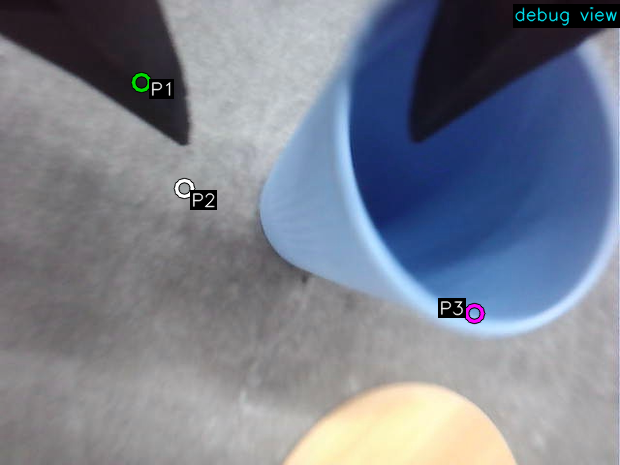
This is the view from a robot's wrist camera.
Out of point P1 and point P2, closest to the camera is point P1.
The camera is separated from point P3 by 107 millimeters.
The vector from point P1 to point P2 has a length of 91 millimeters.
